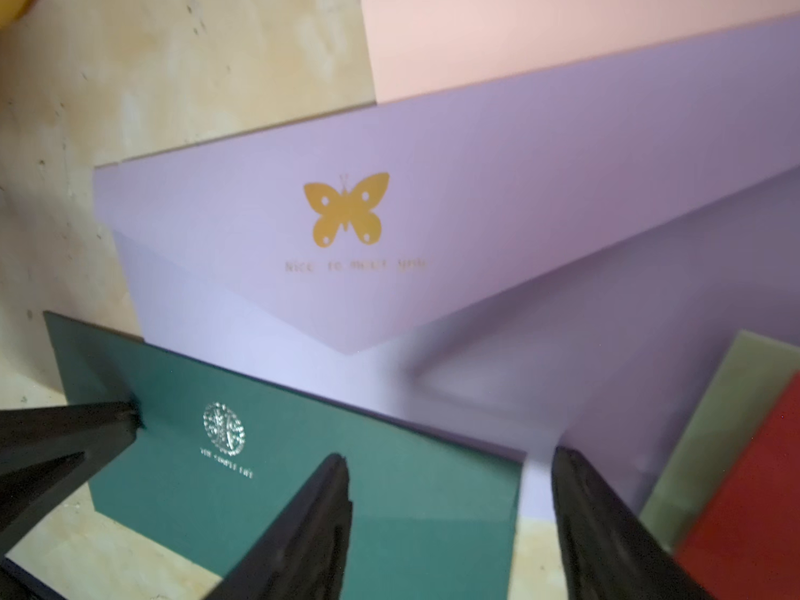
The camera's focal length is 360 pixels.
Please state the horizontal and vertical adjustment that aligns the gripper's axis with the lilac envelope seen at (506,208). right: 1.2 cm, then up: 6.0 cm
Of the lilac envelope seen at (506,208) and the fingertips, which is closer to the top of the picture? the lilac envelope seen at (506,208)
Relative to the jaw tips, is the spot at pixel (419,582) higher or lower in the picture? lower
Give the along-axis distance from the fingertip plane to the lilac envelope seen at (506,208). 2.2 cm
